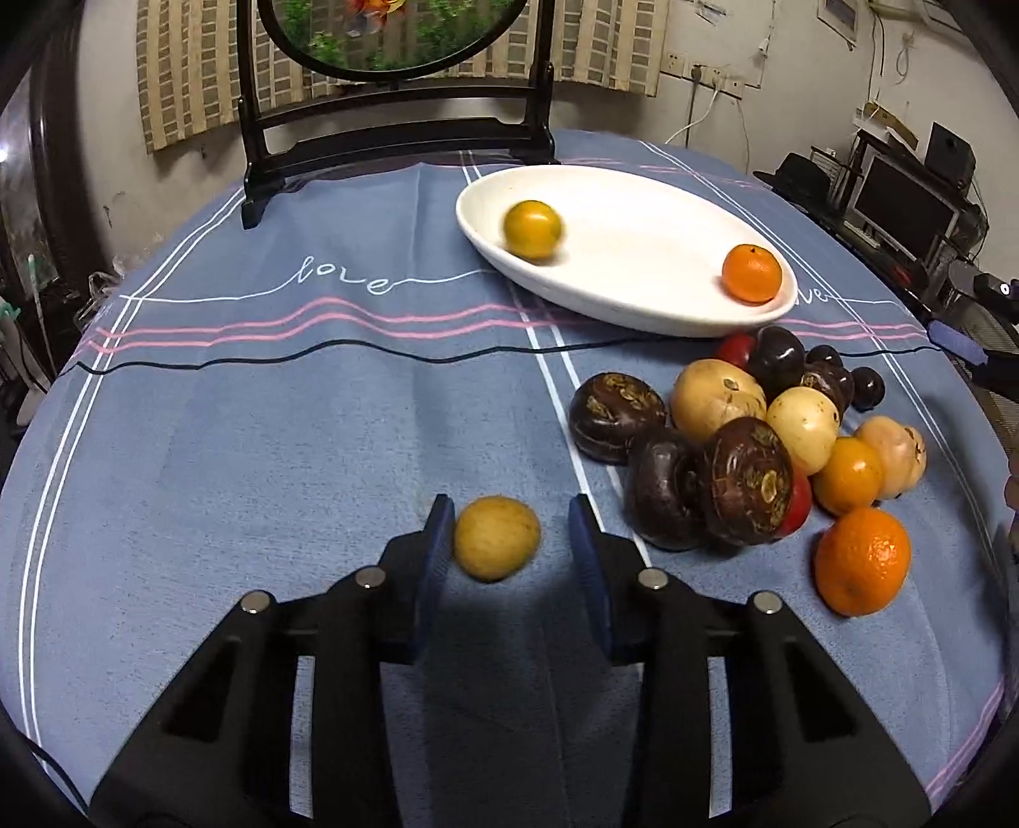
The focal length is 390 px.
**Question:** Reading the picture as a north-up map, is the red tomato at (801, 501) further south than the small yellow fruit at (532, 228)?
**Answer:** Yes

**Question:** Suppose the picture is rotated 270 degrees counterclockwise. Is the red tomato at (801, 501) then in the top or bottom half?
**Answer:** Bottom

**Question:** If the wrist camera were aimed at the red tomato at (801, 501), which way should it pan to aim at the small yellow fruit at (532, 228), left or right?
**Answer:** Left

